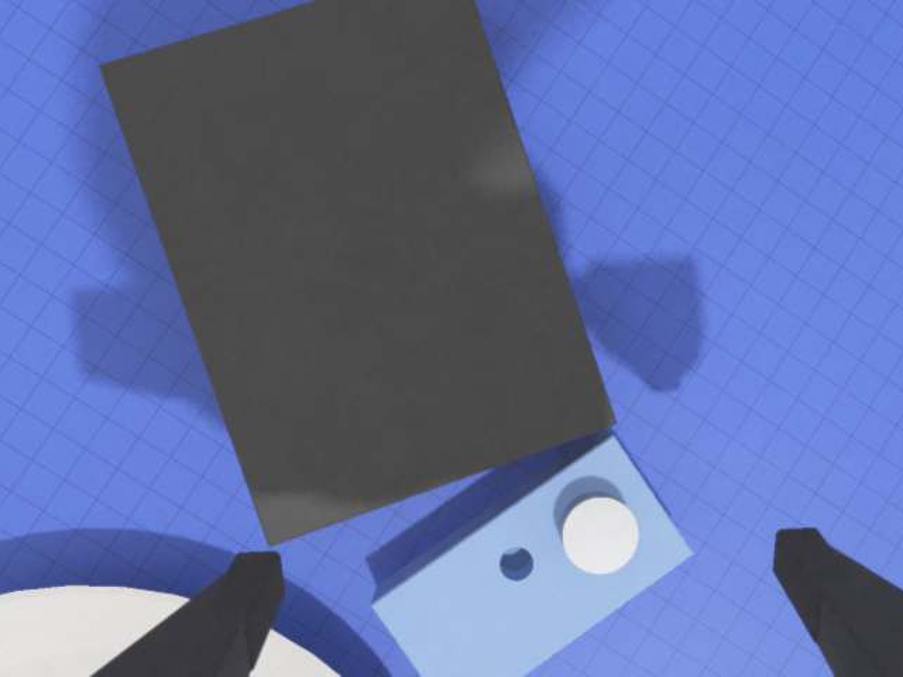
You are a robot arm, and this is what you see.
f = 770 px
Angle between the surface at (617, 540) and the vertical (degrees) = 90
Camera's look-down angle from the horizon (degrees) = 89
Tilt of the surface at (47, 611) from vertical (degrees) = 55
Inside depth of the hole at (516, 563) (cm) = 0.9
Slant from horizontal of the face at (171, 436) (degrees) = 0
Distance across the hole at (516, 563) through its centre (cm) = 0.9
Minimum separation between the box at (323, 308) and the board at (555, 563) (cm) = 0.4
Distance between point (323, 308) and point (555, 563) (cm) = 8.8
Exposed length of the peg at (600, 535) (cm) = 0.8
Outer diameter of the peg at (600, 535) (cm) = 1.9
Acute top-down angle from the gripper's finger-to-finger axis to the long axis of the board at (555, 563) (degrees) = 32
